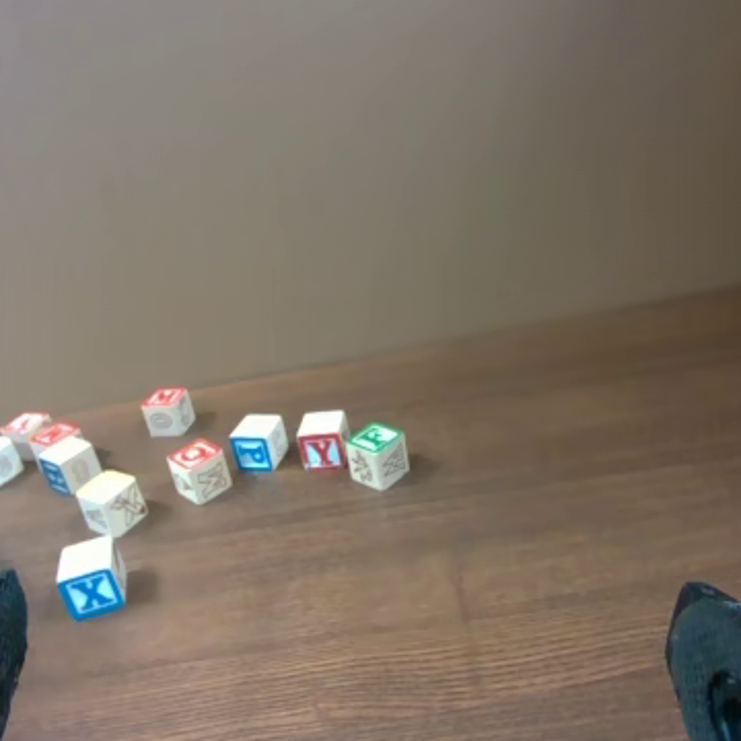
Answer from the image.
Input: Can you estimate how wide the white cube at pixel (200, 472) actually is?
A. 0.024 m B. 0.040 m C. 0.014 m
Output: B
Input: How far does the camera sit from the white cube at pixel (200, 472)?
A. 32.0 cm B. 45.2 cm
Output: B
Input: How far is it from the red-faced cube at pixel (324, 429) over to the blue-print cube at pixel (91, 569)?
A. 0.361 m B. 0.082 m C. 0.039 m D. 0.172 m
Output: D
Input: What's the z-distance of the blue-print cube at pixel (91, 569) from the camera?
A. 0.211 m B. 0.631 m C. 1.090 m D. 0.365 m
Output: D
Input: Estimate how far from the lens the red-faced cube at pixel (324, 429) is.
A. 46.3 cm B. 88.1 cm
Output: A
